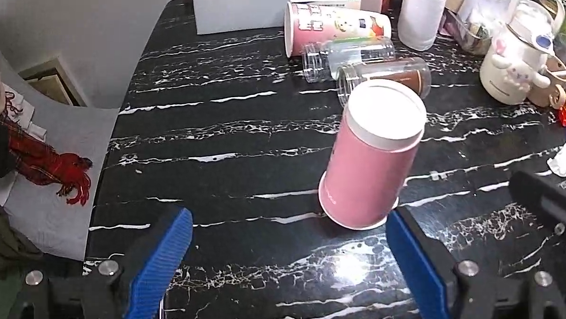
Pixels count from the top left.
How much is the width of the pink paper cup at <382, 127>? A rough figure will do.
It's about 6 cm across.
